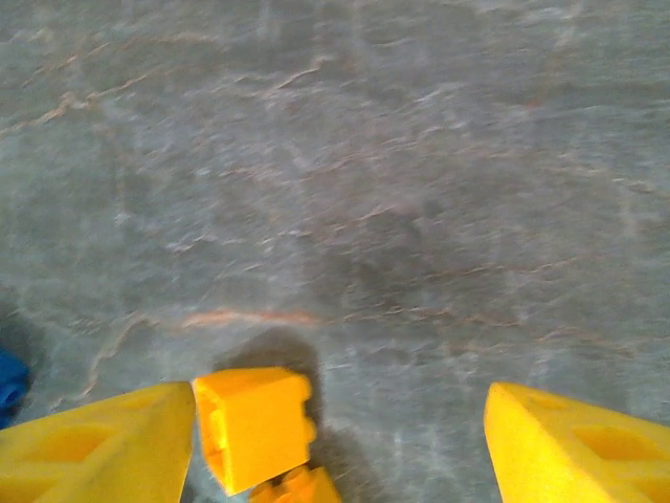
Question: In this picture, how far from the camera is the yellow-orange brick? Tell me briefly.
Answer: 13.4 cm from the camera.

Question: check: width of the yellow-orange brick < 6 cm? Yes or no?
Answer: yes

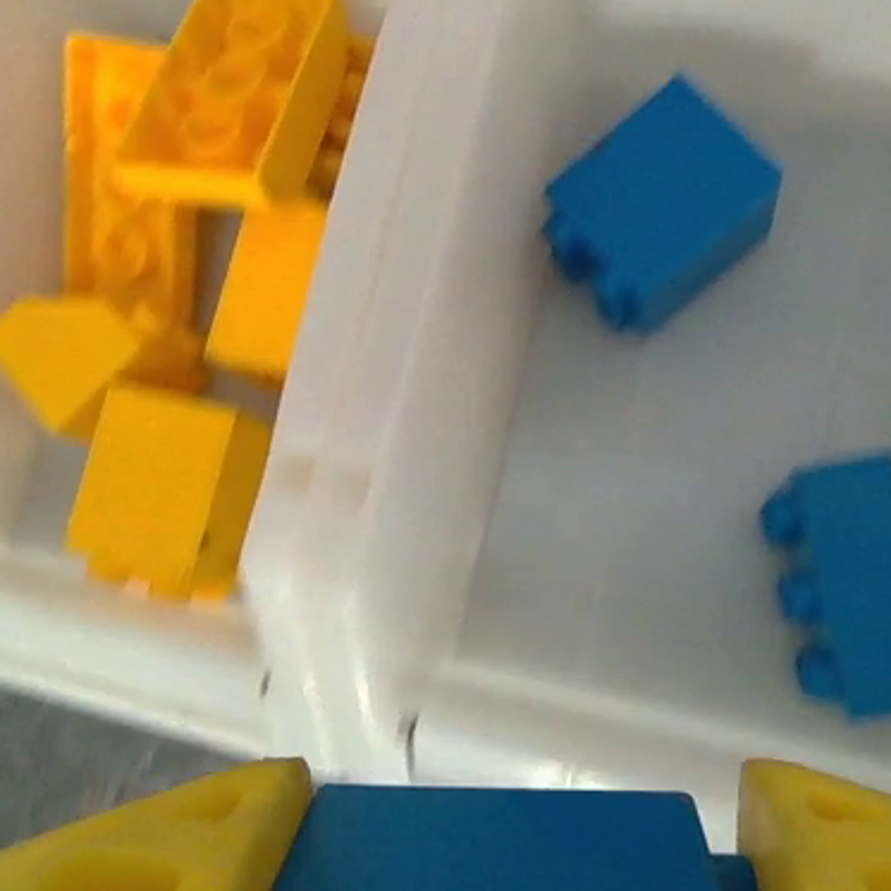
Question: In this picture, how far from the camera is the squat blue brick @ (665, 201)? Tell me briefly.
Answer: 19.2 cm from the camera.

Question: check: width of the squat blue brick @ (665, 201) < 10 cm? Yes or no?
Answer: yes

